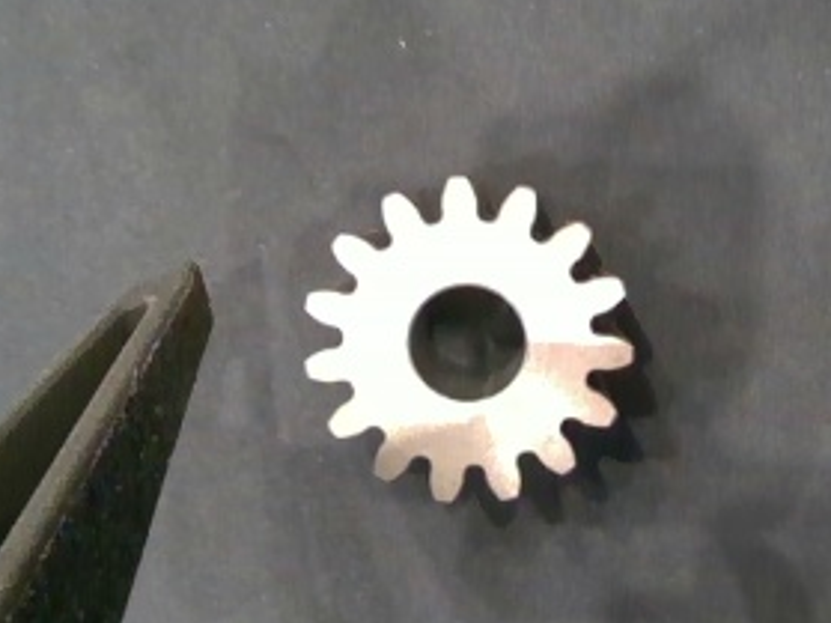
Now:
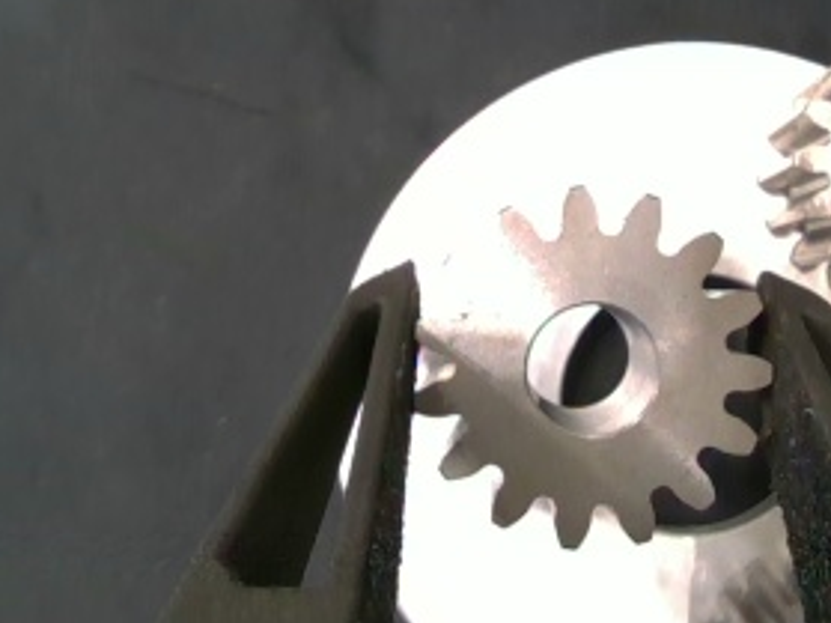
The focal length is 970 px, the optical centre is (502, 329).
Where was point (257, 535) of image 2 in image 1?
on the gripper
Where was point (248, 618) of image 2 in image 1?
on the gripper
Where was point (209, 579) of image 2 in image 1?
on the gripper
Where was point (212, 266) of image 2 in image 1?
out of view
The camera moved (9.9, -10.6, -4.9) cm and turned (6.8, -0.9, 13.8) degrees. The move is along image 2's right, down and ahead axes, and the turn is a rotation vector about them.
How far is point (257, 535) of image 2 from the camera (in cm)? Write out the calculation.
Same point in image 1: it moves with the camera, so can't triangulate
Depth by eye ≈ 8.3 cm
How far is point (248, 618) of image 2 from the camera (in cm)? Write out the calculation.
Same point in image 1: it moves with the camera, so can't triangulate
Depth by eye ≈ 7.3 cm
